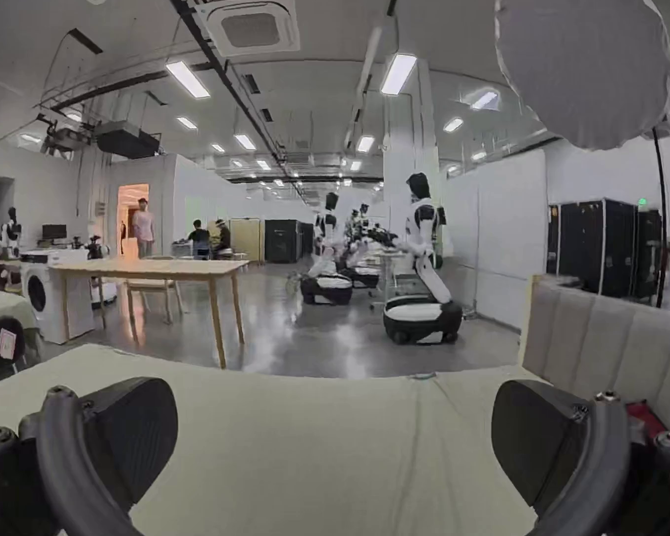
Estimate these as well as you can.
Check which of point (422, 308) and point (500, 128) is farther from the camera.
[A] point (422, 308)
[B] point (500, 128)
B
What distance separates point (353, 256) from the camera?
[A] 34.4 ft
[B] 16.7 ft
[C] 8.1 ft
[D] 3.9 ft
B
i need the depth for point (482, 303)
[A] 20.6 ft
[B] 4.6 ft
[C] 43.6 ft
[D] 9.7 ft
D
Camera-to-point (496, 336) range?
[A] 2.8 ft
[B] 13.5 ft
[C] 8.0 ft
[D] 4.7 ft
C
Where along the depth axis is point (262, 102), counting from the camera?
[A] 24.0 ft
[B] 41.8 ft
A
